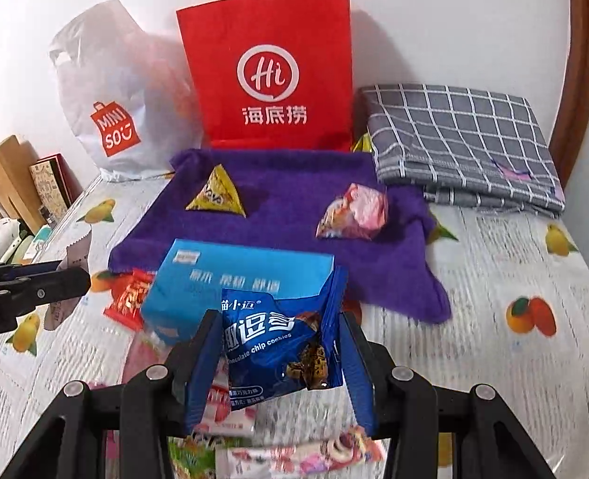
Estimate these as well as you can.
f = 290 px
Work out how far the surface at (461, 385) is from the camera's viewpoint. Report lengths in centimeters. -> 20.2
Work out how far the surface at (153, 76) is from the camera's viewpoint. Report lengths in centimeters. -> 35.0
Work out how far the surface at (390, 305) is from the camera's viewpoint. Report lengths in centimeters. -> 26.3
